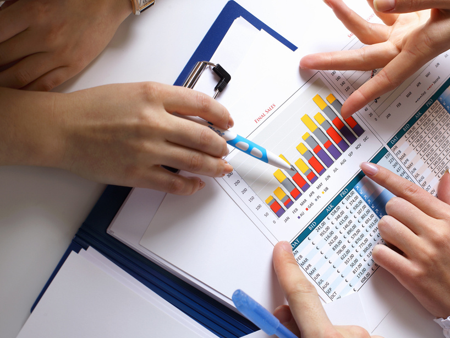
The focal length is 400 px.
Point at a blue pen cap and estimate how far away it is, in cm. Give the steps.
Position in the image: (255, 312)
Edge pixels: (233, 293), (276, 330)
Size in the image = sqrt((276 - 233)^2 + (330 - 293)^2) = 57 px
Physical size ≈ 5.0 cm
Distance from the camera = focal length * physical size / size in the image = 400 * 5.0 / 57 = 35.1 cm
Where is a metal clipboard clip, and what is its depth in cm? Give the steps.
Position in the image: (200, 71)
Edge pixels: (188, 75), (230, 78)
Size in the image = sqrt((230 - 188)^2 + (78 - 75)^2) = 42 px
Physical size ≈ 4.6 cm
Distance from the camera = focal length * physical size / size in the image = 400 * 4.6 / 42 = 43.8 cm
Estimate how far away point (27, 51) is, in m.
0.411
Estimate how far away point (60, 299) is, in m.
0.406
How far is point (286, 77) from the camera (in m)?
0.470
